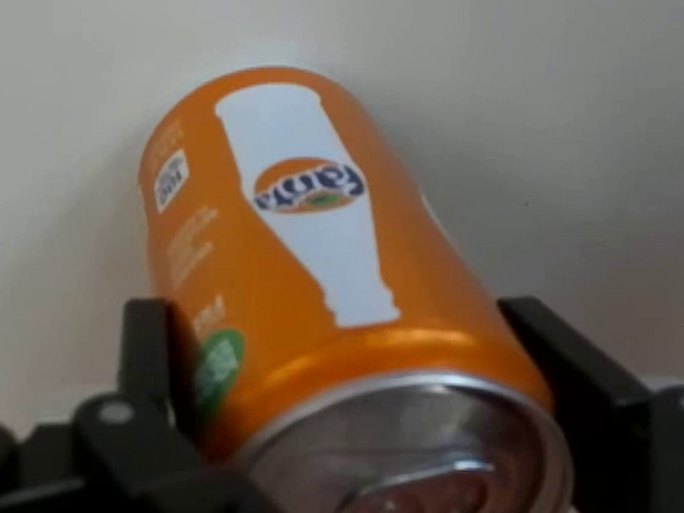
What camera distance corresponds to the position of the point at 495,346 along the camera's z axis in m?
0.137

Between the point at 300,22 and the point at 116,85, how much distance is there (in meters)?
0.038

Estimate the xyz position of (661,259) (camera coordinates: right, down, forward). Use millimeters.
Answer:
(75, 1, 245)

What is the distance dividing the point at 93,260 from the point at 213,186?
5.0 centimetres

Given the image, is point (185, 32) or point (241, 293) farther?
point (185, 32)

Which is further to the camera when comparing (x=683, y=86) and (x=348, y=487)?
(x=683, y=86)

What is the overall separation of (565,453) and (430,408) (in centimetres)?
2.3

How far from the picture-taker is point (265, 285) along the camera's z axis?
141mm

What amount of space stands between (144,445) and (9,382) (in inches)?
4.35

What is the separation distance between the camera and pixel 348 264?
0.142m

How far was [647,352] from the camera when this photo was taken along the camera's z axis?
10.26 inches

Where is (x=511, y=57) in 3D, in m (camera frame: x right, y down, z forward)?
(0.033, -0.041, 0.203)

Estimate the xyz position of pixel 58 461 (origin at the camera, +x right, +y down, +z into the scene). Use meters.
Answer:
(-0.036, 0.026, 0.117)

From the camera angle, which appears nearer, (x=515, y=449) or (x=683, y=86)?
(x=515, y=449)

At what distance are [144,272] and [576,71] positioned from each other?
0.100m

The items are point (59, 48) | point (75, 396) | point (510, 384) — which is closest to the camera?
point (510, 384)

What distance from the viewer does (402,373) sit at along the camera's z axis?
5.07 inches

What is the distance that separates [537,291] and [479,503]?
10.3 cm

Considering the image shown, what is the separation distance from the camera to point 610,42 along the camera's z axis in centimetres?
20.8

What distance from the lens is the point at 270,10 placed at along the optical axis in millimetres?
180

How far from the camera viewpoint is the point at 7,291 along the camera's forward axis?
19.6cm

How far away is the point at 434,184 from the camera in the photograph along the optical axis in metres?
0.214

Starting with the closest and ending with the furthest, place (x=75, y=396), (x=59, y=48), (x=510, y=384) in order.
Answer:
(x=510, y=384)
(x=59, y=48)
(x=75, y=396)
